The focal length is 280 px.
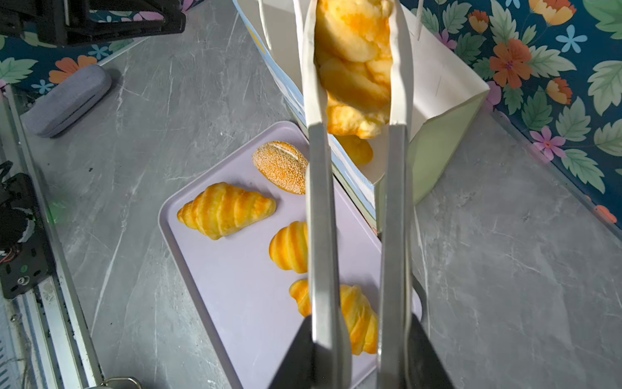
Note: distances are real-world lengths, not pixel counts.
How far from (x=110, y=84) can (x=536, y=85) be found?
77.3 cm

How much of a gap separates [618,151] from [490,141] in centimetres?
16.1

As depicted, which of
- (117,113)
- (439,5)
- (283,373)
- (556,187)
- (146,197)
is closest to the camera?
(283,373)

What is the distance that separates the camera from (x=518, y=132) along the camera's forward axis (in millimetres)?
426

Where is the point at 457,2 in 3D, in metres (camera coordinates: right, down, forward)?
(0.238, -0.293, 0.397)

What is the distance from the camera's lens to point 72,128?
616 mm

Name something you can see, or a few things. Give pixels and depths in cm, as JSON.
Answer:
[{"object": "grey case", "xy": [67, 99], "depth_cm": 58.6}]

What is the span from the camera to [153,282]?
0.495 meters

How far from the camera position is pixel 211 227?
44.8cm

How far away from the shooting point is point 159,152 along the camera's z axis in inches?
21.99

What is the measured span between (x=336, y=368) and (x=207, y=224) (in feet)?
1.308

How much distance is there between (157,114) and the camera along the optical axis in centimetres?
58.3

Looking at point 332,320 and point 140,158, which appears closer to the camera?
point 332,320

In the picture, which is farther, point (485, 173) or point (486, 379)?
point (485, 173)

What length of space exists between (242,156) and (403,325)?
471mm

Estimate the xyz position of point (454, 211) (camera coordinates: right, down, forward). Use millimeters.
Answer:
(228, 25, 410)

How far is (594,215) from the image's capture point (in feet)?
1.183

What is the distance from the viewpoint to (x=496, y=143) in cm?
41.8
